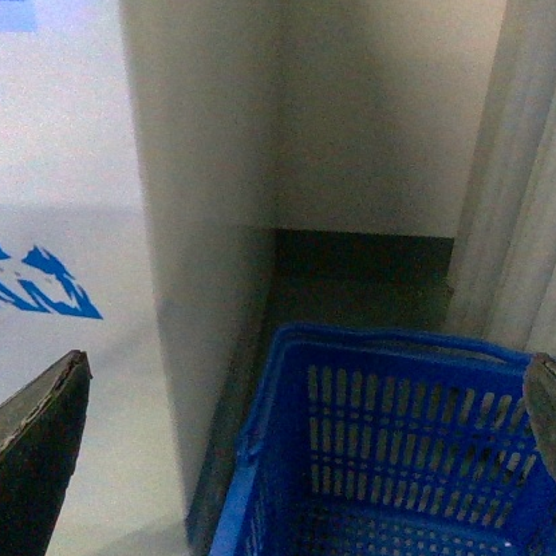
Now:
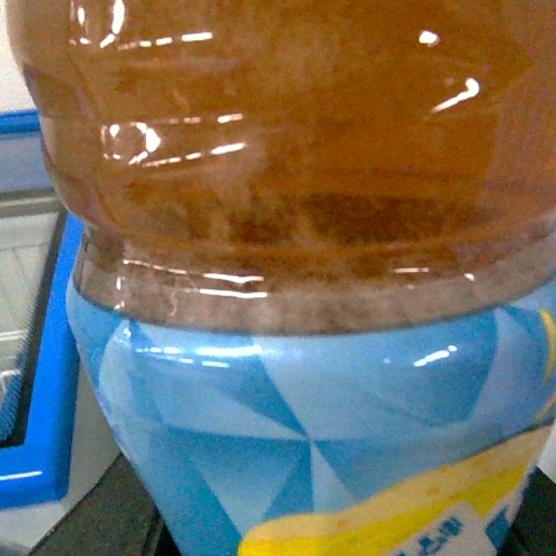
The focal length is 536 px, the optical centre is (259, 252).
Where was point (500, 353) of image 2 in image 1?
out of view
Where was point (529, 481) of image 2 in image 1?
on the gripper
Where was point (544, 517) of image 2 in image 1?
on the gripper
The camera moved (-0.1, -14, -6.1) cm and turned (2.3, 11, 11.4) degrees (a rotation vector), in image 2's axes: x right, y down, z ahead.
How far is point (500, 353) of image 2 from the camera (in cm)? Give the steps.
Match in image 1: out of view, so can't triangulate
Depth by eye ~ 7.0 cm
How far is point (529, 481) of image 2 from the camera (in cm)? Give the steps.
Match in image 1: it moves with the camera, so can't triangulate
Depth by eye ~ 6.8 cm
